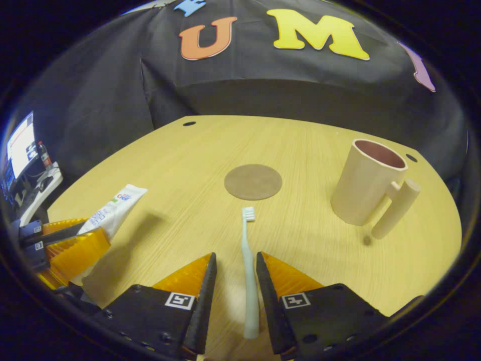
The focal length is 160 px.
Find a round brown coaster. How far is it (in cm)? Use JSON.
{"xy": [253, 182], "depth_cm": 25.6}
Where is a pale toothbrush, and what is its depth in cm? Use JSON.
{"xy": [247, 265], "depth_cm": 14.0}
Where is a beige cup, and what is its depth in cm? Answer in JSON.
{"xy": [367, 182], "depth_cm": 13.1}
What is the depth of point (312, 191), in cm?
22.7
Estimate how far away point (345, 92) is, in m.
0.367
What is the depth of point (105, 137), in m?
0.601
